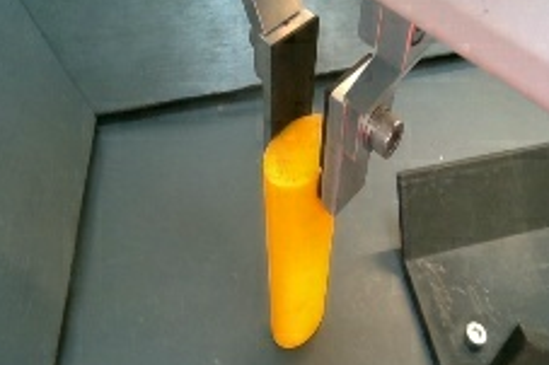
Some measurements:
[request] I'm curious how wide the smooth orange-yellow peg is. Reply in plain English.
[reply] The smooth orange-yellow peg is roughly 0.030 m across.
